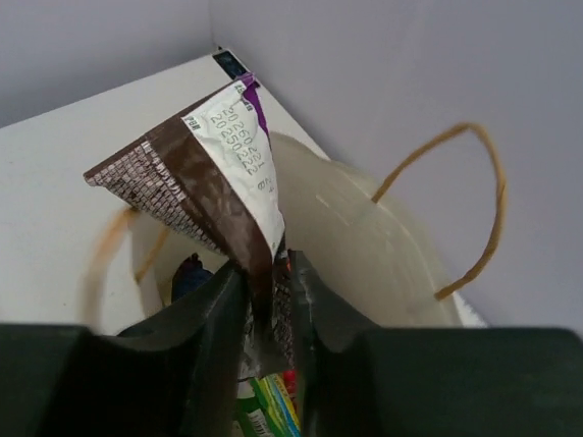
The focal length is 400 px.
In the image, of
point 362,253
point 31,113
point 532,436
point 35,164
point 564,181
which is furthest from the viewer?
point 31,113

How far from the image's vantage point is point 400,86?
17.62 inches

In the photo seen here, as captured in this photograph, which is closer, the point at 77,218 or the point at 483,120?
the point at 483,120

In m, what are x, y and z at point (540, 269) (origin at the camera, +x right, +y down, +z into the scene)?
(0.254, 0.052, 0.406)

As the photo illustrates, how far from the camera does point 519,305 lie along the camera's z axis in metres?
0.451

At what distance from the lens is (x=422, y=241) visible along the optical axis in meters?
0.268

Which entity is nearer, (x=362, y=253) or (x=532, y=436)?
(x=532, y=436)

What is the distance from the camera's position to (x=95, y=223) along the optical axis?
1.677ft

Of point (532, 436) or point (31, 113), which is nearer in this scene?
point (532, 436)

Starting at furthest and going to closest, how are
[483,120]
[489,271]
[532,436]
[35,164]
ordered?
1. [35,164]
2. [489,271]
3. [483,120]
4. [532,436]

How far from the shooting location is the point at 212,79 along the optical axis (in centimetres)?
67.1

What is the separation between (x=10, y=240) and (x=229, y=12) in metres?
0.472

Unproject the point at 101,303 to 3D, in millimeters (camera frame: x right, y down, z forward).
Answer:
(-221, 98, 460)

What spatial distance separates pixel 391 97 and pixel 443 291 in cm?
28.9

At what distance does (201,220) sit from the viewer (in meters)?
0.118

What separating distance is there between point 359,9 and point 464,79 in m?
0.147

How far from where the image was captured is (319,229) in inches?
13.07

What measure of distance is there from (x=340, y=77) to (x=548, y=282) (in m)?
0.338

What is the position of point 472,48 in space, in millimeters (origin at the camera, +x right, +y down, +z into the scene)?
(162, -153, 355)

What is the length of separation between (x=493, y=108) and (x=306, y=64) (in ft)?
0.932

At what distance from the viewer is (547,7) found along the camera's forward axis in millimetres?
293

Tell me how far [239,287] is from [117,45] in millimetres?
660

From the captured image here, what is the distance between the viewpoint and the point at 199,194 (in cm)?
11.7
